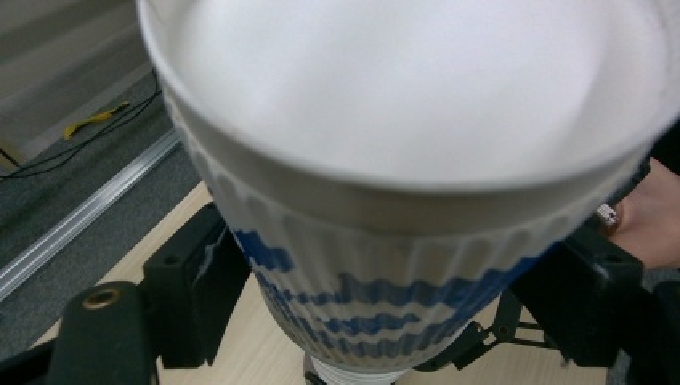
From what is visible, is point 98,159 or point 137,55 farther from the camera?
point 137,55

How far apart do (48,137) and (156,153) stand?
46.1 centimetres

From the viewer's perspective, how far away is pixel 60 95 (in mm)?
1385

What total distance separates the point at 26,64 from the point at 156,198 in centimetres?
66.7

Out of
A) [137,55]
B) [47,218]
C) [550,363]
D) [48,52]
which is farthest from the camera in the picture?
[137,55]

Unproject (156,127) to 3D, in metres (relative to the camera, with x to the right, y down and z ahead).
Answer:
(-0.766, -0.272, 1.442)

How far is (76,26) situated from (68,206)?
69.8cm

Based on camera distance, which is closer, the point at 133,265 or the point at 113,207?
the point at 133,265

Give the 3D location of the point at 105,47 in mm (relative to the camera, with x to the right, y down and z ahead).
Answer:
(-999, -618, 1464)

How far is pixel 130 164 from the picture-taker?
4.312 feet

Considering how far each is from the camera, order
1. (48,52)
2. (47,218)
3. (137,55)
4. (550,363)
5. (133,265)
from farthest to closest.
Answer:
1. (137,55)
2. (48,52)
3. (47,218)
4. (133,265)
5. (550,363)

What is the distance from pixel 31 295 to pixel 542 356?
1.31m

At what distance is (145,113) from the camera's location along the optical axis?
4.878ft

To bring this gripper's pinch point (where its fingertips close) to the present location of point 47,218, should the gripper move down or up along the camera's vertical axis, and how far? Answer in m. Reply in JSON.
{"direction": "down", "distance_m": 0.083}

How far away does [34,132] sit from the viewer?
1.35 metres

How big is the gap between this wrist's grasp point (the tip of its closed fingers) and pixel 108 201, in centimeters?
137.6

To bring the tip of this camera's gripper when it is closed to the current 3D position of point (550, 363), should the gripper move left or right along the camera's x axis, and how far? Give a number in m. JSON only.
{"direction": "right", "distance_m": 0.246}

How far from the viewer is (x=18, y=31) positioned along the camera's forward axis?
1.18 metres

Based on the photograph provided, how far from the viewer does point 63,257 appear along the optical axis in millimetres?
1092

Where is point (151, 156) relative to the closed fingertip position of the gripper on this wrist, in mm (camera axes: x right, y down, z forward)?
(-743, -149, 1231)

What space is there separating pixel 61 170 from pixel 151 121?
1.223 feet

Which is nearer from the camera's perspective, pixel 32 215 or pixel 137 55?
pixel 32 215

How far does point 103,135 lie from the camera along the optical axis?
140.7 cm

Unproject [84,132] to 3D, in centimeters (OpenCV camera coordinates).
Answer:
(-105.2, -24.8, 141.7)

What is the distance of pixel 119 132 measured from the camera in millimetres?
1418

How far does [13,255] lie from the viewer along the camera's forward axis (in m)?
1.11

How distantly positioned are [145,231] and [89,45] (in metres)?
0.85
